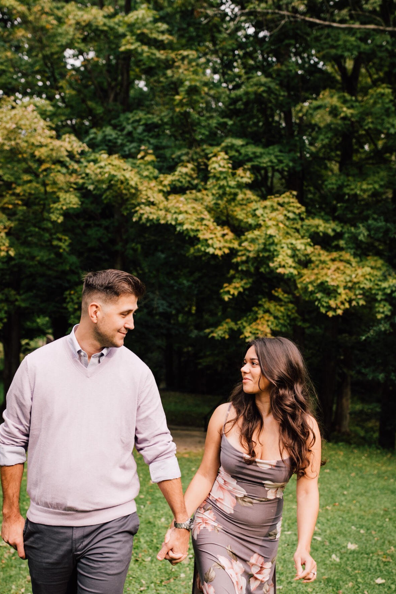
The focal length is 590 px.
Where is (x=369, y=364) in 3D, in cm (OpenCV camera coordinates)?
(449, 178, 1581)

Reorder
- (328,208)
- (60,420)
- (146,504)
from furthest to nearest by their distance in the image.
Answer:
(328,208)
(146,504)
(60,420)

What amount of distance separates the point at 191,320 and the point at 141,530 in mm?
14829

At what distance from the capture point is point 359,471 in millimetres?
12280

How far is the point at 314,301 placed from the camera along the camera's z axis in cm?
1427

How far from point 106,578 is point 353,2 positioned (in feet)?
51.0

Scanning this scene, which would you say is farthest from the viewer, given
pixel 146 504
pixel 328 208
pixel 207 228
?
pixel 328 208

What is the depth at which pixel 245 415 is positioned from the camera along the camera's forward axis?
324cm

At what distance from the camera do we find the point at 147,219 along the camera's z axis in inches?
542

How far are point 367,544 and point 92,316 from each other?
18.2 feet

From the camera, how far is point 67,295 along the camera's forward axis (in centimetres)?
1602

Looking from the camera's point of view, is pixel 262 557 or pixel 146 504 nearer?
pixel 262 557

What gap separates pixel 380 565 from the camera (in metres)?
6.29

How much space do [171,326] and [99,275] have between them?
16.4 meters

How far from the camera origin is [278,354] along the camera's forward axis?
128 inches

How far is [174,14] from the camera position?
15.7m

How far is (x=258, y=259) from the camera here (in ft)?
43.6

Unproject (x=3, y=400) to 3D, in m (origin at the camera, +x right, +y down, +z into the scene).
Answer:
(-7.35, 3.93, 22.15)

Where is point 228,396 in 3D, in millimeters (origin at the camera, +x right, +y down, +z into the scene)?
(186, 616, 3681)

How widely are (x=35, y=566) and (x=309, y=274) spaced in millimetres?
10826

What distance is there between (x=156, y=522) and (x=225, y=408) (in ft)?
15.4

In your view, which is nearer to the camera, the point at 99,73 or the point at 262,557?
the point at 262,557

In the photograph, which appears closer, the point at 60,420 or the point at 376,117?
the point at 60,420
